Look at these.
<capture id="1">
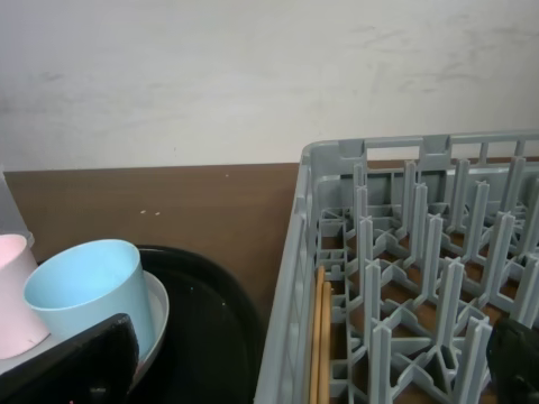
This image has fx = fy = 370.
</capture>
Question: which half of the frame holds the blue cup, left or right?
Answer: left

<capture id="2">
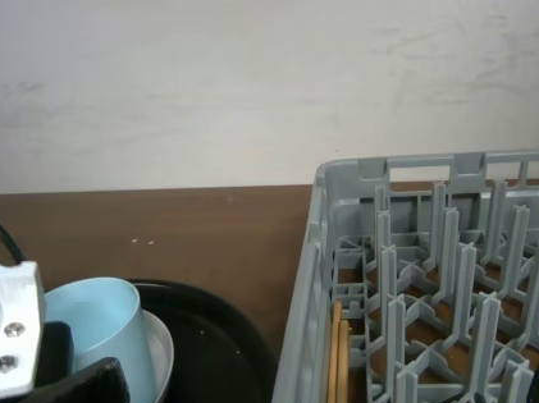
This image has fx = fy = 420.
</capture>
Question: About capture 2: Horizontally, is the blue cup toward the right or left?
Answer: left

